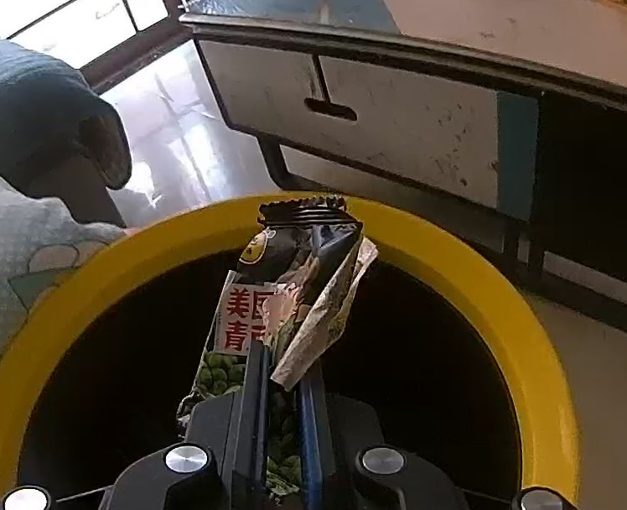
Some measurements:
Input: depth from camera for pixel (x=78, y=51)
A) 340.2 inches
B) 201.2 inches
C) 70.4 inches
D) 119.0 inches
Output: C) 70.4 inches
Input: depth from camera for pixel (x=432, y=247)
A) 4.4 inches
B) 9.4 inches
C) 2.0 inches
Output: B) 9.4 inches
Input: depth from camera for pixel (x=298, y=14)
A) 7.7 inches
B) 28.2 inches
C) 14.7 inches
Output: B) 28.2 inches
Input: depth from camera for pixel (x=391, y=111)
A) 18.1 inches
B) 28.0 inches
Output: B) 28.0 inches
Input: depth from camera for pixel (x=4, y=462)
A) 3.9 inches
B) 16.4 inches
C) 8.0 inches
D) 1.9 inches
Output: C) 8.0 inches
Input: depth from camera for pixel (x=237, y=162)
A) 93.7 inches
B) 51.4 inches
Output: B) 51.4 inches
